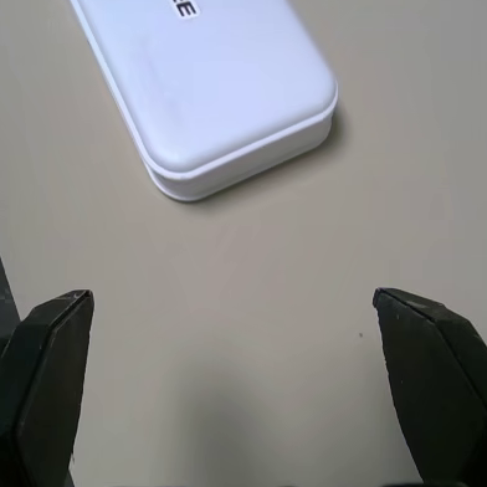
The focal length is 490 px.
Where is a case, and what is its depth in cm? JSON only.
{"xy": [204, 68], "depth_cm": 20.7}
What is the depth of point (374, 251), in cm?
20.1
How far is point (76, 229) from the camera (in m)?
0.215
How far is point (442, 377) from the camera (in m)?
0.091
